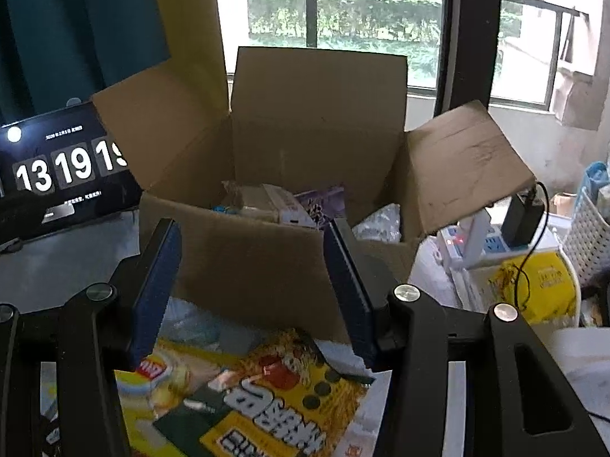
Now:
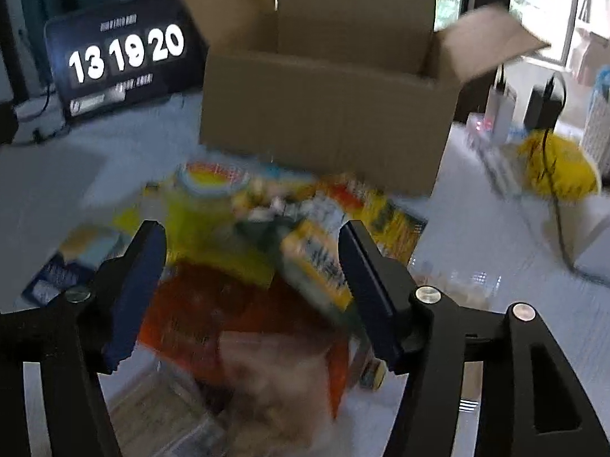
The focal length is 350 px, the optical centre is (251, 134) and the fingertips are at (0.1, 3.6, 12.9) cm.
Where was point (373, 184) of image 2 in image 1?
[313, 351]
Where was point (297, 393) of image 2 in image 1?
out of view
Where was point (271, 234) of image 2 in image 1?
[191, 429]
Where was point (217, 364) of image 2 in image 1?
out of view
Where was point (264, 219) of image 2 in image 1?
[184, 413]
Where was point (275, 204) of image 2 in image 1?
[197, 395]
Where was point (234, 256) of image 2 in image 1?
[157, 446]
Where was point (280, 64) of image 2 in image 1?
[215, 220]
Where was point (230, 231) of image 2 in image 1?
[151, 427]
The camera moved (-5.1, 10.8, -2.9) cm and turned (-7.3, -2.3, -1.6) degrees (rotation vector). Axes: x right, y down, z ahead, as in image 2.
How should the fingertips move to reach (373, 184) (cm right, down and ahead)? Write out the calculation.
Same point in image 1: (313, 351)
Lens distortion: too large to triangulate
Depth ≈ 33.5 cm
Right of the camera ≈ 12.3 cm
Down from the camera ≈ 5.0 cm
From the fingertips = (right, down, depth) − fingertips = (12.3, 5.0, 33.5) − (0.1, 3.6, 12.9) = (12.2, 1.4, 20.6) cm
Between the fingers? no
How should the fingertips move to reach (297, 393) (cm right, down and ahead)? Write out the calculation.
Same point in image 1: out of view, so can't triangulate
Depth ≈ 15.3 cm
Right of the camera ≈ 2.6 cm
Down from the camera ≈ 14.4 cm
From the fingertips = (right, down, depth) − fingertips = (2.6, 14.4, 15.3) − (0.1, 3.6, 12.9) = (2.5, 10.8, 2.4) cm
Between the fingers? no
